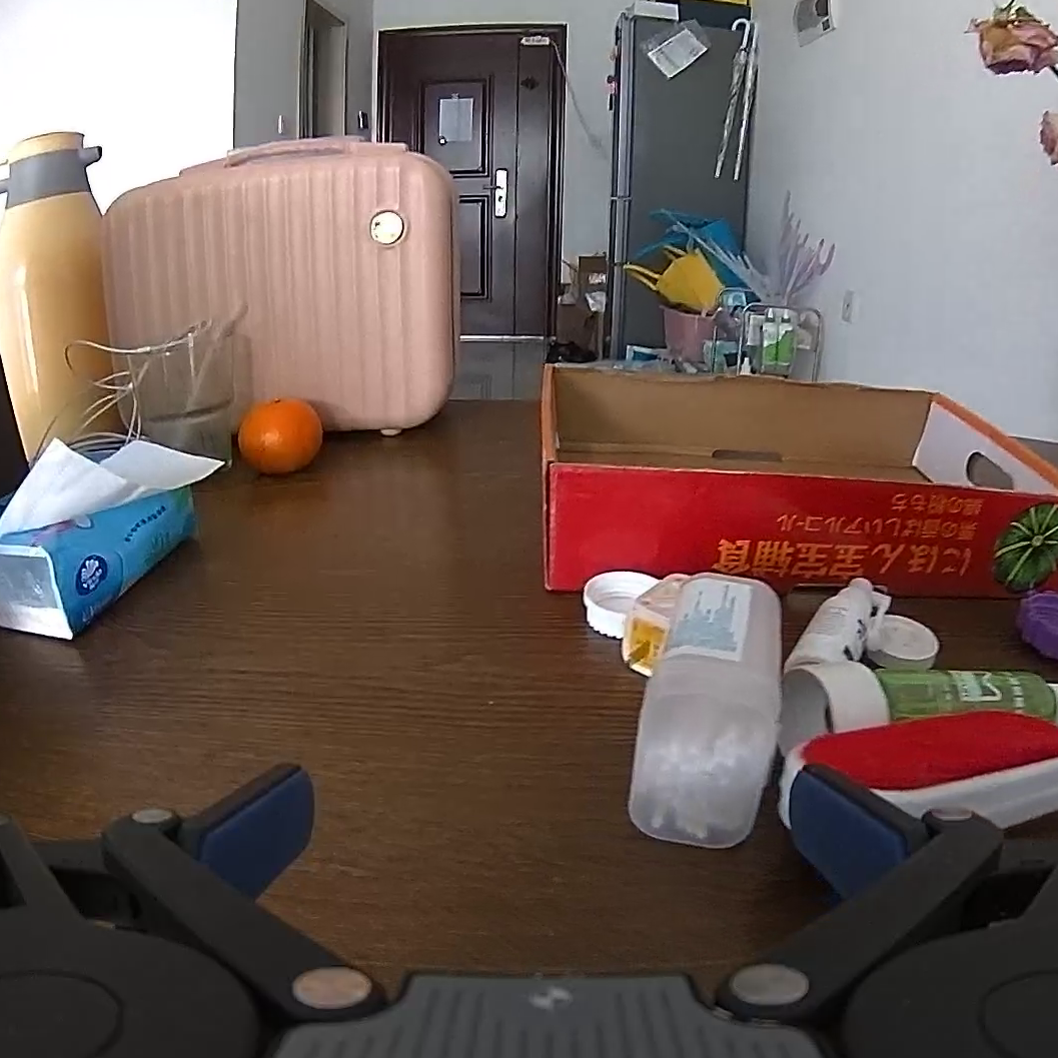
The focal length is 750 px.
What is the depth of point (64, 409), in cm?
55.6
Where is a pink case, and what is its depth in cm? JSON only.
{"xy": [278, 233], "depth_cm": 50.5}
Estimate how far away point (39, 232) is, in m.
0.493
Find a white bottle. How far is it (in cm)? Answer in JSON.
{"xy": [712, 704], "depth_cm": 21.6}
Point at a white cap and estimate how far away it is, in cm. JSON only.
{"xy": [901, 645], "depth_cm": 33.7}
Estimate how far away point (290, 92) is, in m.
2.679
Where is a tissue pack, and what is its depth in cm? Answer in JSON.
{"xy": [50, 582], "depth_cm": 31.5}
